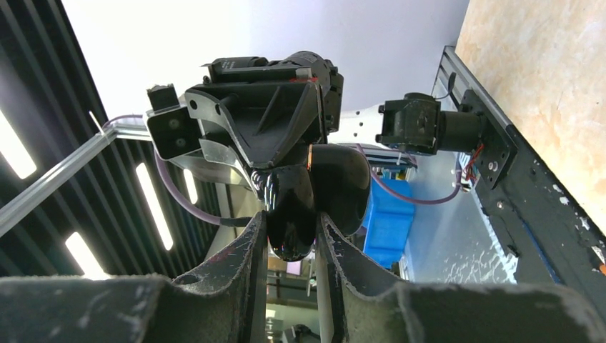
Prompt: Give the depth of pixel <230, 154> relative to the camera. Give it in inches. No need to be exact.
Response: It's roughly 9 inches from the lens.

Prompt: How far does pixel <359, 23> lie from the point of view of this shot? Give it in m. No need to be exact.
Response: The depth is 0.68 meters.

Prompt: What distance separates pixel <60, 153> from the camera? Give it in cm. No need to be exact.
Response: Roughly 212 centimeters.

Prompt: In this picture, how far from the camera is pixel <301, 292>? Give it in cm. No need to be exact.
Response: 411 centimeters, roughly.

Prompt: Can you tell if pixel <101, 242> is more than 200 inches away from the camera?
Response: No.

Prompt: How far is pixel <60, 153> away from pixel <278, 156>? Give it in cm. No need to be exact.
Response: Just about 258 centimeters.

